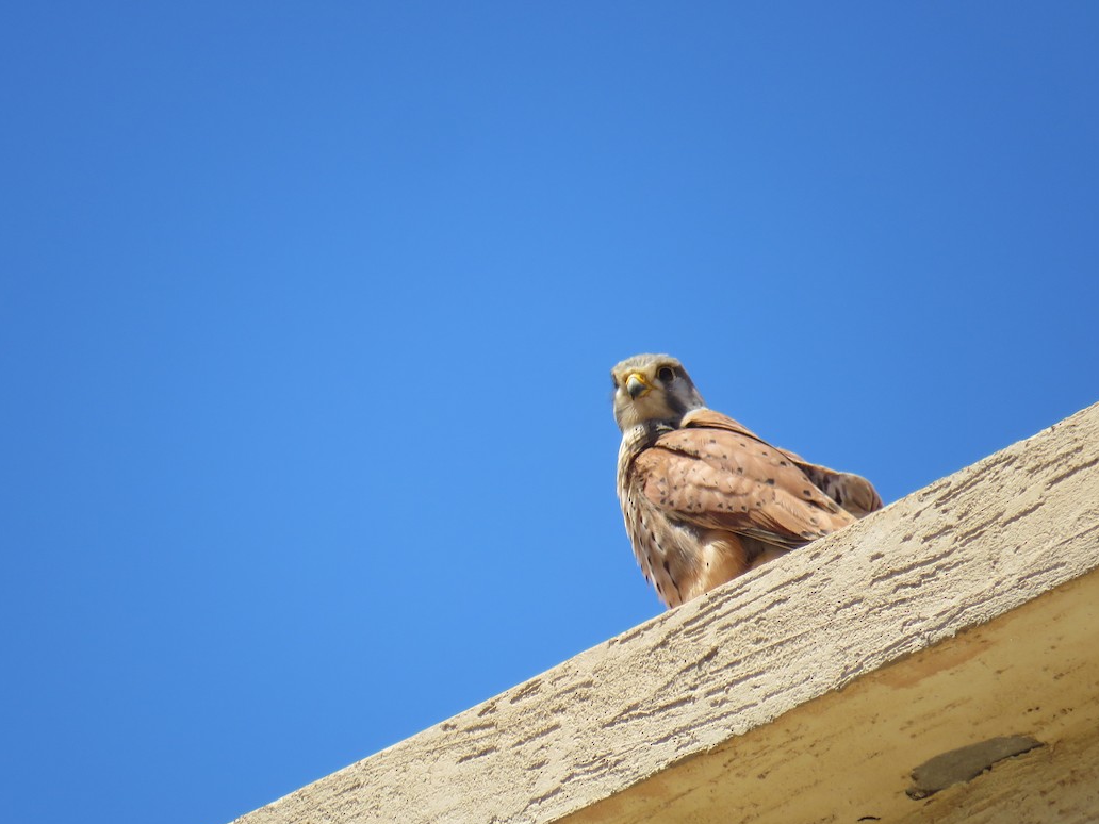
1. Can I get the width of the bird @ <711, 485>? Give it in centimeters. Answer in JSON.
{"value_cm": 10}
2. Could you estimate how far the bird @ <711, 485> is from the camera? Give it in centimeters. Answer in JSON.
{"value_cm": 104}
